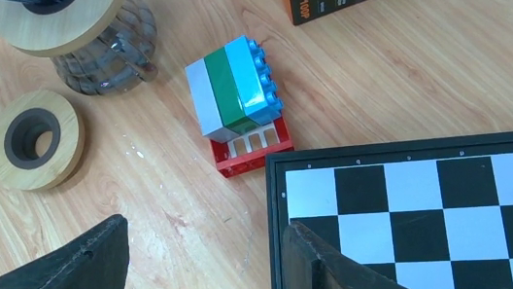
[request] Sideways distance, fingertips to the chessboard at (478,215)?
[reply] It's 18 cm to the right.
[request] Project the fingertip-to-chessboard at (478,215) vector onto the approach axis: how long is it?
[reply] Approx. 8 cm.
